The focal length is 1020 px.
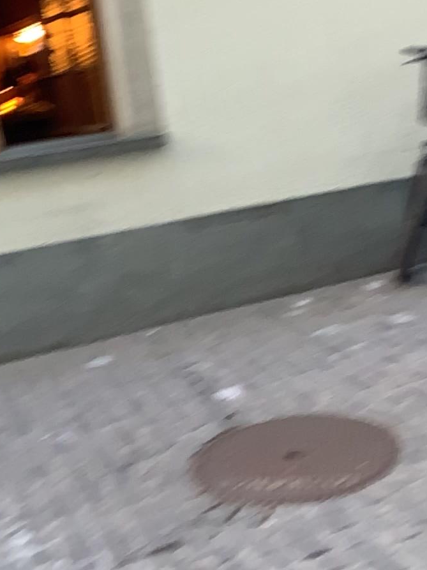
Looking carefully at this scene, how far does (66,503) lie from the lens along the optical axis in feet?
11.4

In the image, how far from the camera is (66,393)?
15.0 feet

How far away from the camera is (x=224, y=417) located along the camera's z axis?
402 cm

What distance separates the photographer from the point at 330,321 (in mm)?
5039

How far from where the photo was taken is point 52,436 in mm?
4077

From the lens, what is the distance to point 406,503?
307cm

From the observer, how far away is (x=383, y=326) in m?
4.83
